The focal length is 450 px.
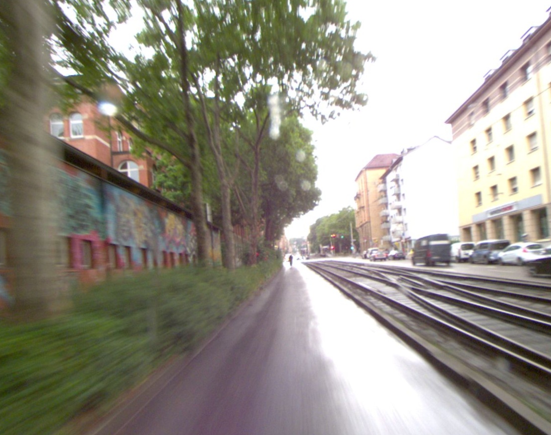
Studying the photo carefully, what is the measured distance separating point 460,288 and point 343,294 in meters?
4.34

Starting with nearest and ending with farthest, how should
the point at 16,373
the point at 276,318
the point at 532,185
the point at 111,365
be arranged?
the point at 16,373 < the point at 111,365 < the point at 276,318 < the point at 532,185

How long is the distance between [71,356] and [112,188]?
13.5 m

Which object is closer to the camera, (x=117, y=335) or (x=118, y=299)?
(x=117, y=335)

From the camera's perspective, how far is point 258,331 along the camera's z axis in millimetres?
9930

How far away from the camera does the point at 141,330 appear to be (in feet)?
21.8

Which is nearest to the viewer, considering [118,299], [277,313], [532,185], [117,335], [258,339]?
[117,335]

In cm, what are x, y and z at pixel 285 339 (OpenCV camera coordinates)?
(23, 241, 866)

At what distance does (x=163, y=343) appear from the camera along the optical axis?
6.62m

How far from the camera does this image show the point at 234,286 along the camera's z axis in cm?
1272

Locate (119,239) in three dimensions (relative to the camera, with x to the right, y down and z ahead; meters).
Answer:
(-5.71, 0.89, 17.08)

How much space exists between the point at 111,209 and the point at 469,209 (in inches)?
1654

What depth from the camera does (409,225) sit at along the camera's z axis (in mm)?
78047

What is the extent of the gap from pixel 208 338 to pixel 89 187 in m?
9.24

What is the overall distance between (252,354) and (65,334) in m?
3.31

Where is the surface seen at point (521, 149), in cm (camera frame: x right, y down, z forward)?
(2052, -554, 3690)

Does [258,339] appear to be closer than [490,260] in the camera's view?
Yes

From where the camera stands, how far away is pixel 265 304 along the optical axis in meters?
15.4

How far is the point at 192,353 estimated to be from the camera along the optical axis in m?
6.95

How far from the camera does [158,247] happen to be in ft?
71.7

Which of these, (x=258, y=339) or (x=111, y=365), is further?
(x=258, y=339)

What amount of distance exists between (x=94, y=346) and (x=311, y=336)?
199 inches

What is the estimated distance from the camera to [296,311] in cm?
1307
